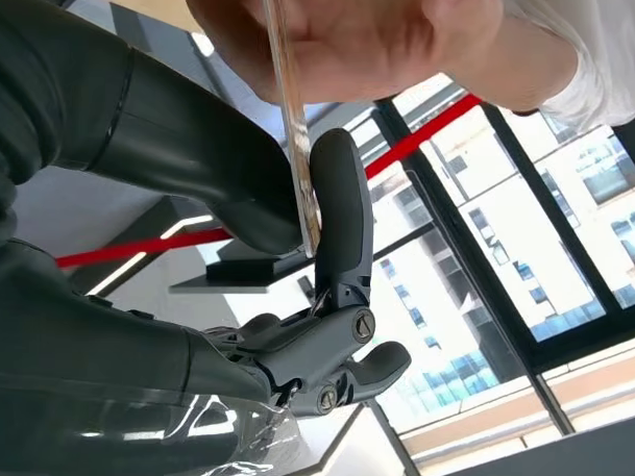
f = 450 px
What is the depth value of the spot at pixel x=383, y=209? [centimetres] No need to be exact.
329 cm
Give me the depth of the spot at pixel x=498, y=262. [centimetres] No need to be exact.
298 cm
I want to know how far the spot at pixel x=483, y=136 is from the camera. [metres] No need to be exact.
2.95 m
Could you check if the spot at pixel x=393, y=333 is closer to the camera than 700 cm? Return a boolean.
true
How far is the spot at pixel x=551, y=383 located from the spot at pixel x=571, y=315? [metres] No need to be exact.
0.47 m
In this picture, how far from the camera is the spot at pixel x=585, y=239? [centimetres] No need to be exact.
270 cm
